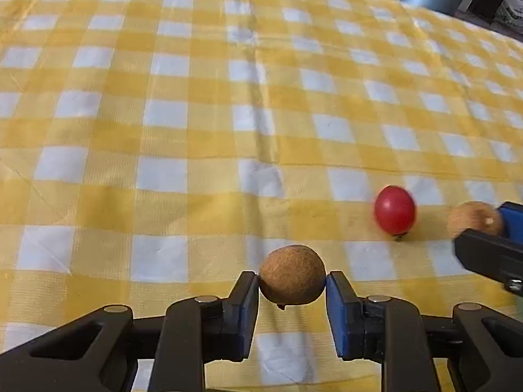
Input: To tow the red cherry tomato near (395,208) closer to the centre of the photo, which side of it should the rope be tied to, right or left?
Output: Left.
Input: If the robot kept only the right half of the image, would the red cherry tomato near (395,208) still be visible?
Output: Yes.
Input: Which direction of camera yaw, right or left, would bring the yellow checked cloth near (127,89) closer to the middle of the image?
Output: Left.
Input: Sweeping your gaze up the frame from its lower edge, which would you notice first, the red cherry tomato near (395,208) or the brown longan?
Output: The brown longan.
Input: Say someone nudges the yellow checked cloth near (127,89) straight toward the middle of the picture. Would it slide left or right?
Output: Right.
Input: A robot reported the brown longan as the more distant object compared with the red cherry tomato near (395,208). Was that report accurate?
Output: No.
